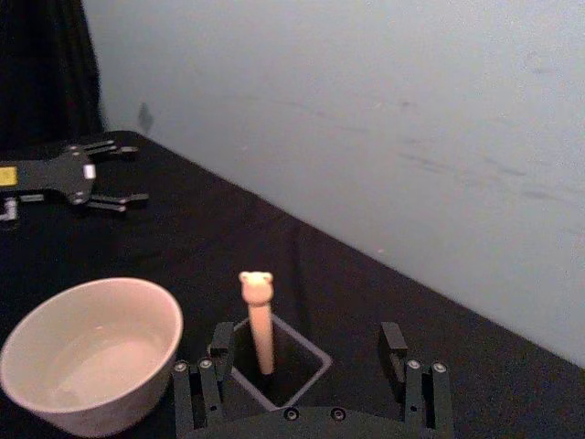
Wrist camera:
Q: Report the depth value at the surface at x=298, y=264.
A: 0.500 m
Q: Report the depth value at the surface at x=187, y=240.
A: 0.529 m
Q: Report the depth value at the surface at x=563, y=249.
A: 0.368 m
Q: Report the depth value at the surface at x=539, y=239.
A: 0.380 m
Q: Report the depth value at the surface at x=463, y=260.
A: 0.445 m
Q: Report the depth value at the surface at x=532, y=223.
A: 0.379 m
